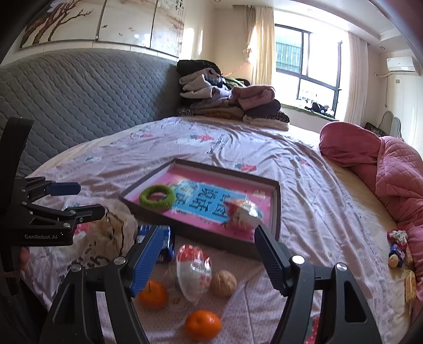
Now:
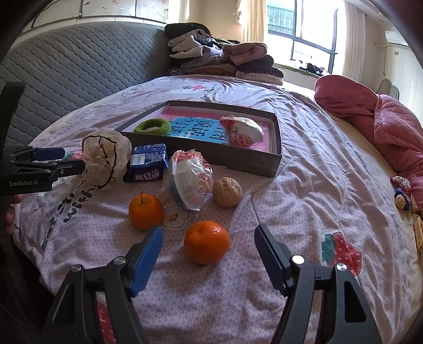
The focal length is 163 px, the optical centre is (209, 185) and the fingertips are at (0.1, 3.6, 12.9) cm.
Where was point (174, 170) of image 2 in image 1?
[178, 270]
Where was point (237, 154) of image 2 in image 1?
[236, 244]
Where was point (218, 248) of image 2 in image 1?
[211, 333]
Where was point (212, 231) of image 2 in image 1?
[208, 322]
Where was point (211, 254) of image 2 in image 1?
[205, 336]
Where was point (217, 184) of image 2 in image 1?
[215, 279]
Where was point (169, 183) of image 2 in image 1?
[173, 275]
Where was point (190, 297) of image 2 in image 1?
out of view
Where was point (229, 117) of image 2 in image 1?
[233, 200]
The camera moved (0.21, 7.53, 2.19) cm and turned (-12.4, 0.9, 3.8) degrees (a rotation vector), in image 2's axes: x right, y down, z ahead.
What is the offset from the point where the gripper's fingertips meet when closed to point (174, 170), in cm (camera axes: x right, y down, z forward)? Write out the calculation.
Same point in image 1: (178, 270)
Lens distortion: too large to triangulate
Estimated depth ≈ 15.5 cm
Right of the camera = (x − centre x) × depth / focal length = (174 − 209) × 15.5 / 163 = -3.3 cm
Down from the camera = (y − centre y) × depth / focal length = (170 − 185) × 15.5 / 163 = -1.4 cm
Offset = (right, down, depth) − fingertips = (-3.3, -1.4, 15.5) − (0.1, 3.6, 12.9) = (-3.4, -5.0, 2.6) cm
Between the fingers? no
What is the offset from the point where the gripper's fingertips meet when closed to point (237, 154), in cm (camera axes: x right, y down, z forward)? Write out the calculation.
Same point in image 1: (236, 244)
Lens distortion: too large to triangulate
Estimated depth ≈ 21.9 cm
Right of the camera = (x − centre x) × depth / focal length = (237 − 209) × 21.9 / 163 = 3.8 cm
Down from the camera = (y − centre y) × depth / focal length = (154 − 185) × 21.9 / 163 = -4.2 cm
Offset = (right, down, depth) − fingertips = (3.8, -4.2, 21.9) − (0.1, 3.6, 12.9) = (3.7, -7.8, 9.0) cm
Between the fingers? no
